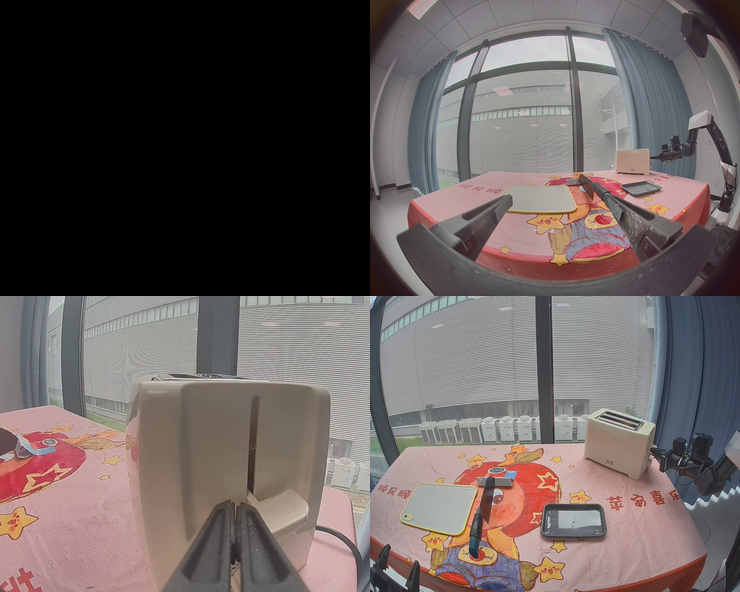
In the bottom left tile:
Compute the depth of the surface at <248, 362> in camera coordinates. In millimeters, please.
612
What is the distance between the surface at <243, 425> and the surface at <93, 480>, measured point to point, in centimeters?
30.1
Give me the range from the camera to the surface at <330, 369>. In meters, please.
0.446
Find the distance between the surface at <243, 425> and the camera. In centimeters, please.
9.0
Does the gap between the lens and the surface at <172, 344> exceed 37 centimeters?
yes
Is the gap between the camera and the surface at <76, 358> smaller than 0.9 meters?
no
